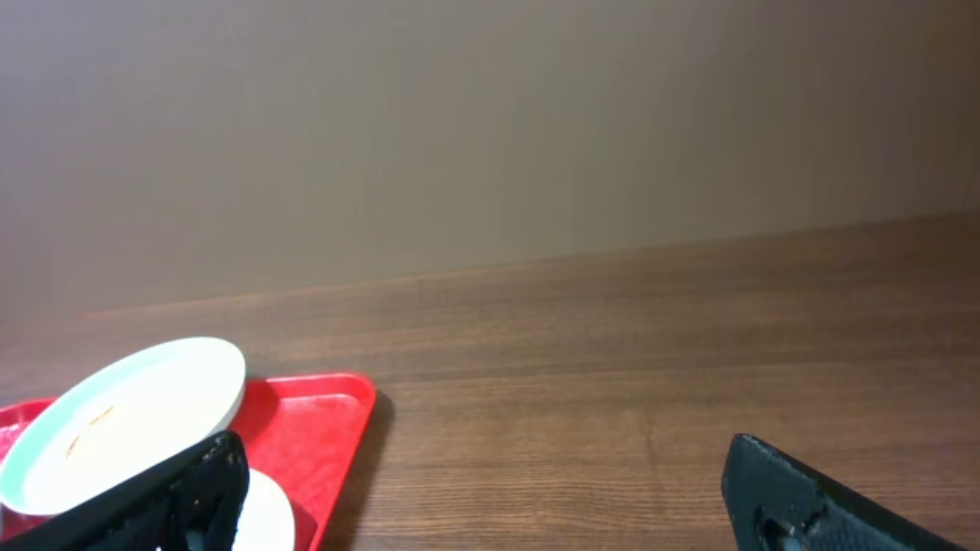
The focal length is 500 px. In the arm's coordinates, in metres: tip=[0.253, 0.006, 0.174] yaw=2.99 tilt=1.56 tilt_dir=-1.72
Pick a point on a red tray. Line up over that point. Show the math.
Red tray: at (314, 429)
Going straight down, the gripper lands: below the picture
Gap right in the picture ≈ -0.169 m
Gap up in the picture ≈ 0.233 m
Picture right, in the arm's axes = (cos(yaw), sin(yaw)) = (cos(2.99), sin(2.99)) = (-0.989, 0.151)
Picture up, in the arm's axes = (-sin(yaw), cos(yaw)) = (-0.151, -0.989)
Move = gap right × picture right + gap up × picture up = -0.169 × (-0.989, 0.151) + 0.233 × (-0.151, -0.989) = (0.132, -0.256) m
Goal = tip + move = (0.253, 0.006) + (0.132, -0.256) = (0.385, -0.250) m
Length of the move = √(0.132² + (-0.256)²) = 0.288 m
Lined up before the move (within 0.02 m)? 0.288 ≥ 0.02, so no
